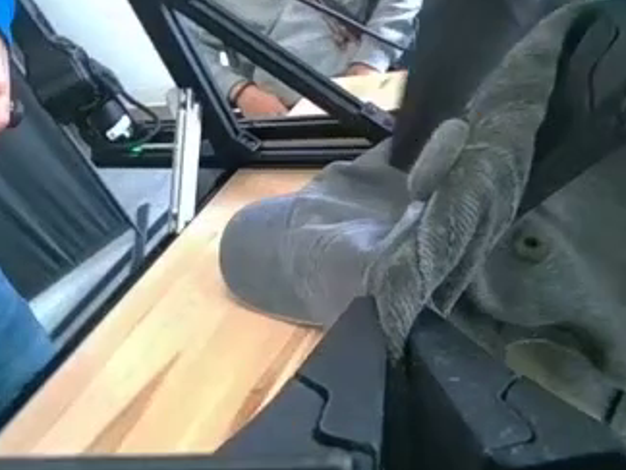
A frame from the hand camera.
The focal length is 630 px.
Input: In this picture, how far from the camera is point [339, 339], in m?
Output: Roughly 0.09 metres.
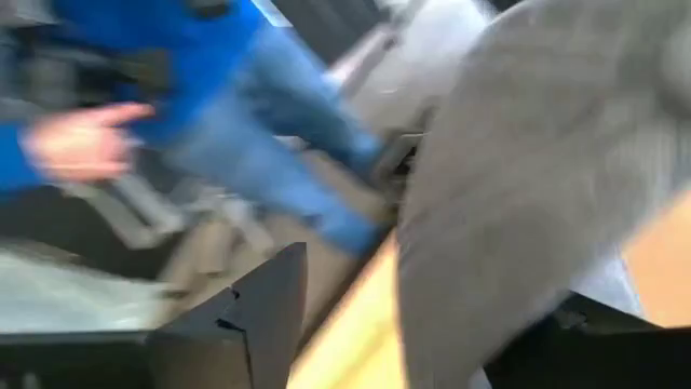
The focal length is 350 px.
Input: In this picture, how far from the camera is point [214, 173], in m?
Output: Roughly 0.72 metres.
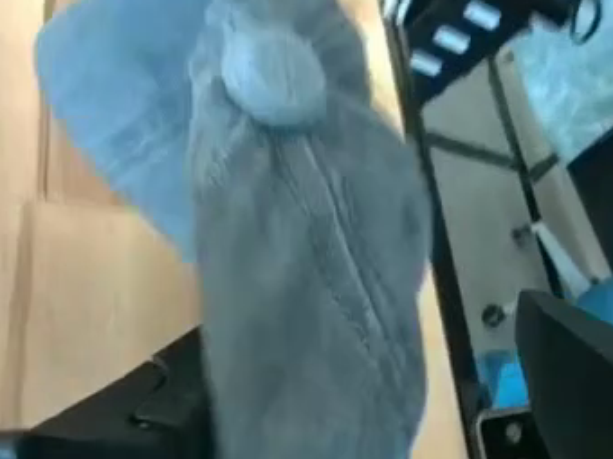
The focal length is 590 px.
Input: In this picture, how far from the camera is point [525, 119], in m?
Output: Roughly 2.31 metres.
